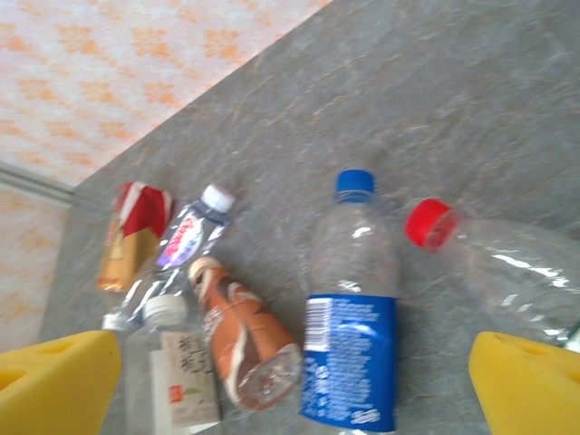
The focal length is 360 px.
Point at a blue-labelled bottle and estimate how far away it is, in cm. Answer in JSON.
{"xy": [349, 389], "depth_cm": 20.5}
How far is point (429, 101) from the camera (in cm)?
29.3
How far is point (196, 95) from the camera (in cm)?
55.6
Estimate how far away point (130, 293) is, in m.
0.387
